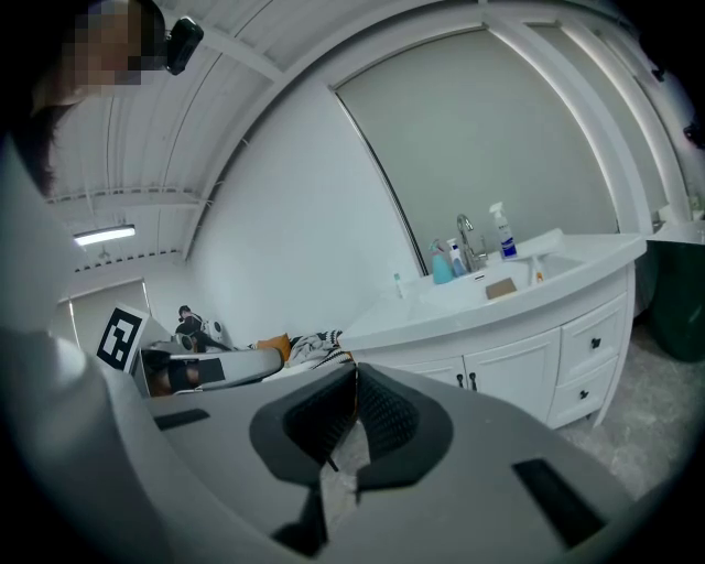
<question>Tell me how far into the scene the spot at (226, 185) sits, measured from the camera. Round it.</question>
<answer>It's roughly 157 cm from the lens.</answer>
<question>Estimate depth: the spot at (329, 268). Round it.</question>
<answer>It's about 109 cm away.</answer>
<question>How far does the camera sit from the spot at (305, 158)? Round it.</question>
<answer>Approximately 101 cm.</answer>
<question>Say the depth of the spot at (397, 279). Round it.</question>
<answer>Approximately 78 cm.</answer>
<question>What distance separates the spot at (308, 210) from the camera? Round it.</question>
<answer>Somewhere near 108 cm.</answer>
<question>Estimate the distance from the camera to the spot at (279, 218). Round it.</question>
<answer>Approximately 123 cm.</answer>
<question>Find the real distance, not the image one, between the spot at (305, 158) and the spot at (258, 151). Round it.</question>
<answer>About 71 cm.</answer>
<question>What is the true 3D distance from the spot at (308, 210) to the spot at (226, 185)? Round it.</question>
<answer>~151 cm</answer>
